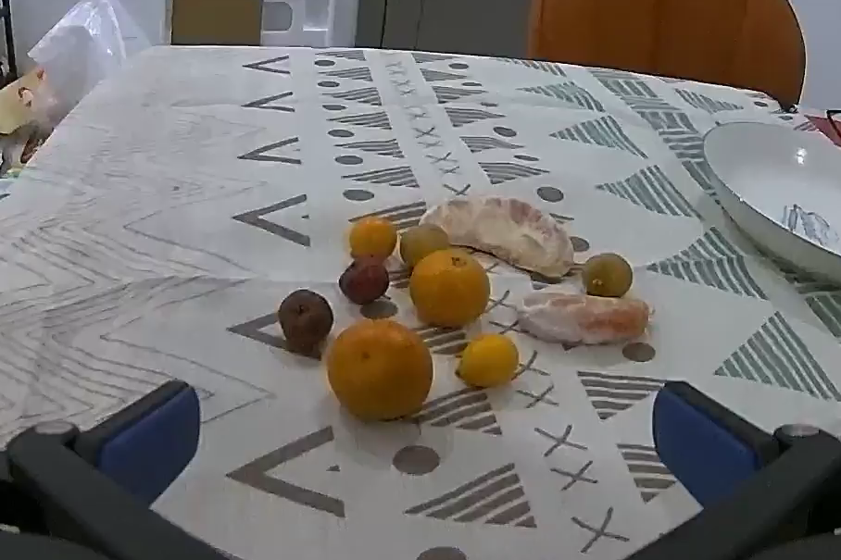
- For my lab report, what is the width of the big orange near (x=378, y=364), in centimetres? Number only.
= 4
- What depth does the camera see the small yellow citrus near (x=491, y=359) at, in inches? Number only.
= 12
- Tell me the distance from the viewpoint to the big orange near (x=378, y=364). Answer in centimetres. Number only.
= 27
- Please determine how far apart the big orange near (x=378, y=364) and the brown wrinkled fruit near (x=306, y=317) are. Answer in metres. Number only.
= 0.05
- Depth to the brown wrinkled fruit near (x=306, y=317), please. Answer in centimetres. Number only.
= 31
